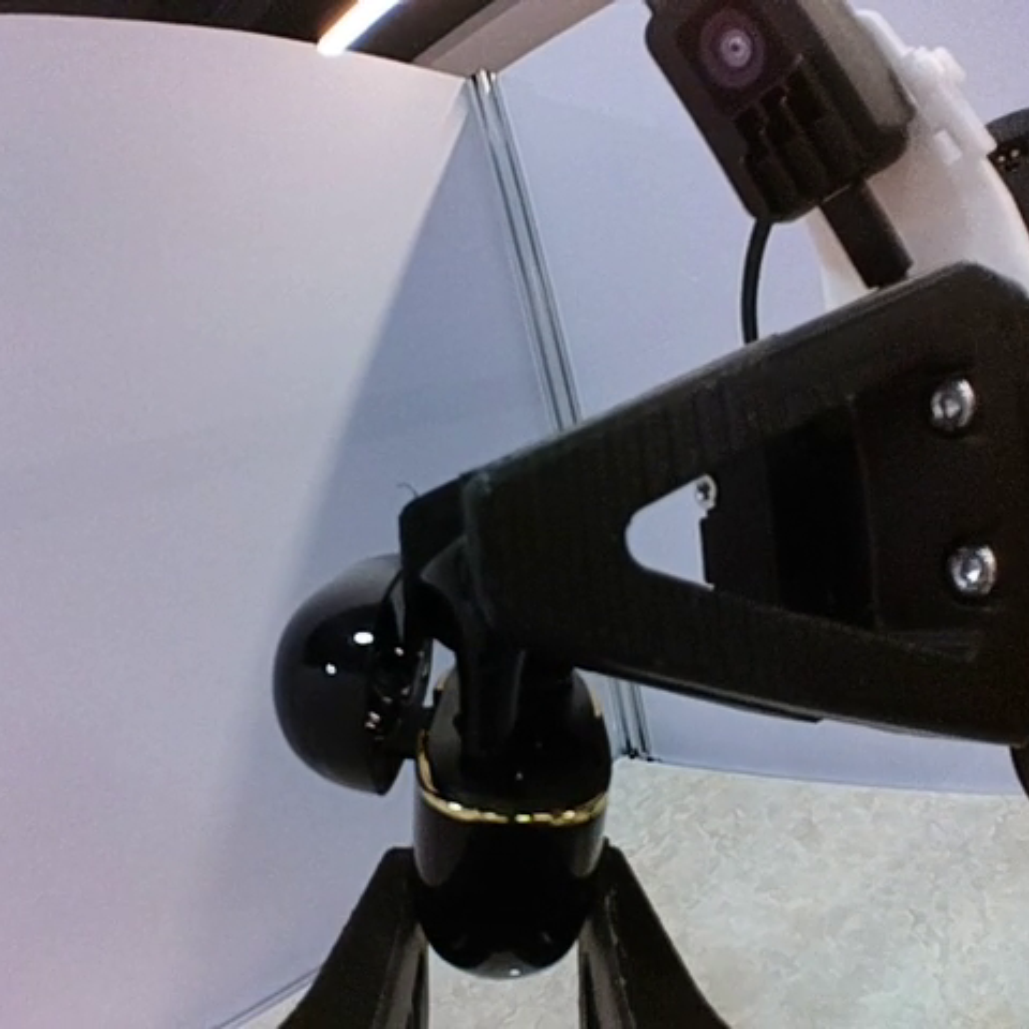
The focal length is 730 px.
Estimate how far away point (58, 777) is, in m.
0.478
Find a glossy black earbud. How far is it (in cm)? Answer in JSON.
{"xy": [350, 676], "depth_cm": 7.3}
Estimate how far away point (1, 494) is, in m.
0.472
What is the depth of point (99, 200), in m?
0.535
